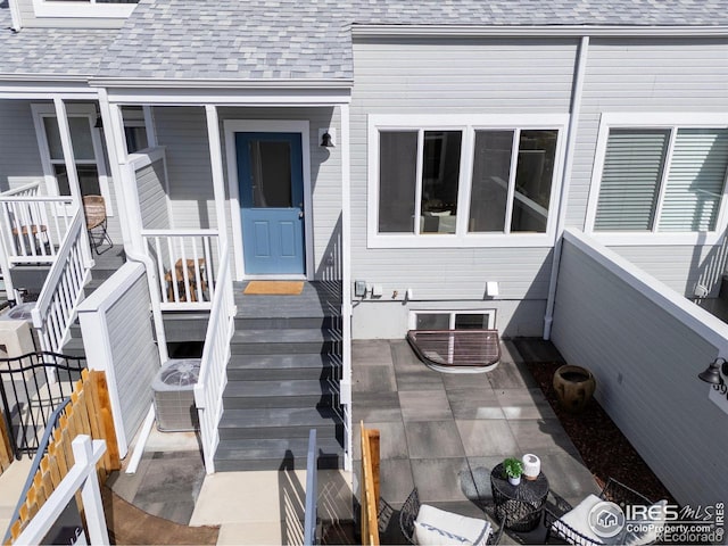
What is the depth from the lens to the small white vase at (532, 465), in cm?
496.5
